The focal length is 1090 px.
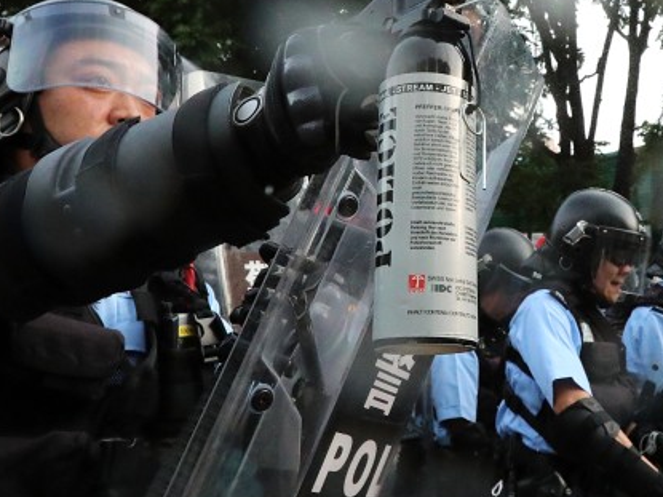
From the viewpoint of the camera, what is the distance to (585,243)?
11.9ft

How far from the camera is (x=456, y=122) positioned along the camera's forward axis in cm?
78

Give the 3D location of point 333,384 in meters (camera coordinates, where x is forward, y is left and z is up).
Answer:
(1.09, 0.00, -0.13)

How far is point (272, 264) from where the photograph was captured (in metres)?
1.05

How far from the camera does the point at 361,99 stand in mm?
852

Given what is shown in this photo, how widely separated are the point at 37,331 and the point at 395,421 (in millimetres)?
394

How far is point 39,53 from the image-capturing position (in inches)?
58.0

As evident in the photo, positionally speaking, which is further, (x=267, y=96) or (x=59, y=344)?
(x=59, y=344)

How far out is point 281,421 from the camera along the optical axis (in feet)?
3.51

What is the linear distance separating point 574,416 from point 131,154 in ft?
7.76

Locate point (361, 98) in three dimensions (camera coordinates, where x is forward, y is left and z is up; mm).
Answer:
(853, -24, 117)

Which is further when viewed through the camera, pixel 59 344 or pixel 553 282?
pixel 553 282

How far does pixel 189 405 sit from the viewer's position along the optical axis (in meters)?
1.40

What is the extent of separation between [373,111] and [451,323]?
19 cm

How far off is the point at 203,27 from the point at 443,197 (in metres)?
10.4

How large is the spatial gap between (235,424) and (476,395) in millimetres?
3162

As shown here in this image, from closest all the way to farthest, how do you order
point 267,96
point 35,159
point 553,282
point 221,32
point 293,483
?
point 267,96 → point 293,483 → point 35,159 → point 553,282 → point 221,32

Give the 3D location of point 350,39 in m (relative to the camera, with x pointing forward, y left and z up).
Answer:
(0.89, -0.02, 0.17)

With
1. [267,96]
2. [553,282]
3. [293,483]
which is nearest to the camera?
[267,96]

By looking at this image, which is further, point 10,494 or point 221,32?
point 221,32

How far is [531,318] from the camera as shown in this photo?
3.31 meters

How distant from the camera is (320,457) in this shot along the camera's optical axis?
1.11 metres

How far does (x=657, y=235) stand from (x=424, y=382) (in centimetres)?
368
